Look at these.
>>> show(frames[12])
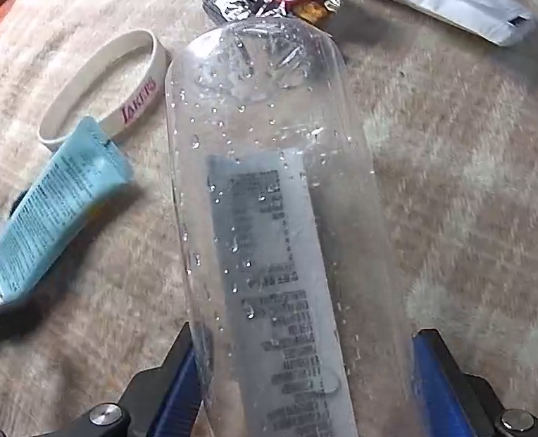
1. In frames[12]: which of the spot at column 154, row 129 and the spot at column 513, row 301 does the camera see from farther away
That would be the spot at column 154, row 129.
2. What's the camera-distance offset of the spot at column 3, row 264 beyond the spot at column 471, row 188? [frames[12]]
About 38 millimeters further away.
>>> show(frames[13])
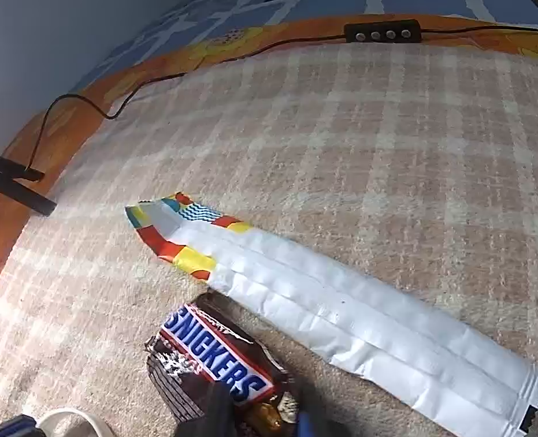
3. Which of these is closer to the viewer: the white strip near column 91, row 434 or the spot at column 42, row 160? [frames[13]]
The white strip near column 91, row 434 is closest.
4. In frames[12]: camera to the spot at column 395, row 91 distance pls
Roughly 152 millimeters from the viewpoint.
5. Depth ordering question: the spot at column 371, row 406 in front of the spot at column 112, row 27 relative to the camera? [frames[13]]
yep
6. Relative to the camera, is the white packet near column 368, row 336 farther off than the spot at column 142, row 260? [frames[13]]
nope
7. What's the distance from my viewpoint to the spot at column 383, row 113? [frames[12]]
Looks like 151 millimeters.
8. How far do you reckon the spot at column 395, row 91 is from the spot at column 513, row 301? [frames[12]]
They're about 86 millimeters apart.
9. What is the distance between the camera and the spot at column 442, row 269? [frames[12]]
Around 127 millimeters.
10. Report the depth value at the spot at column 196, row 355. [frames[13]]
It's roughly 127 millimeters from the lens.
